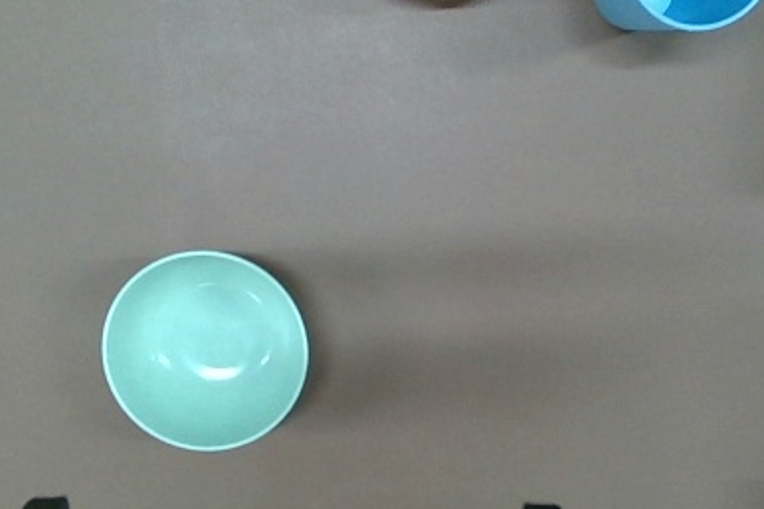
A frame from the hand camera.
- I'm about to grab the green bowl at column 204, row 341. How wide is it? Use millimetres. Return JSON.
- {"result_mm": 138}
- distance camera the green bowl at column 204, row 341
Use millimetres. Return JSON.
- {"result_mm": 549}
